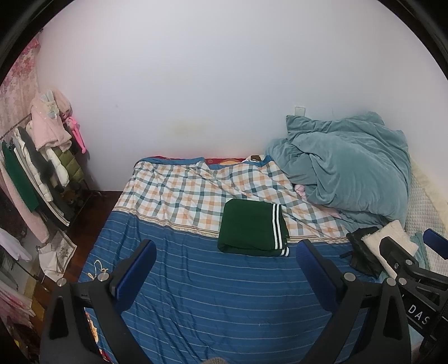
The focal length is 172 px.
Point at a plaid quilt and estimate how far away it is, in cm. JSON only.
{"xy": [179, 190], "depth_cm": 98.5}
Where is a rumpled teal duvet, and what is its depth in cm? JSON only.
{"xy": [350, 168], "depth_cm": 63.7}
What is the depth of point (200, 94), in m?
0.944
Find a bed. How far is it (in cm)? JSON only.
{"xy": [196, 294], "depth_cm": 55.1}
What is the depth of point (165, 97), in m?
0.947
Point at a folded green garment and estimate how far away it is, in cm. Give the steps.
Position in the image: (252, 228)
Endpoints: (220, 224), (288, 231)
Size in pixels = √((288 - 220)² + (231 - 224)²) = 68 px
True size ≈ 30.3 cm
Depth = focal length · true size / size in pixels = 172 · 30.3 / 68 = 76.6 cm
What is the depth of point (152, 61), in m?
0.773
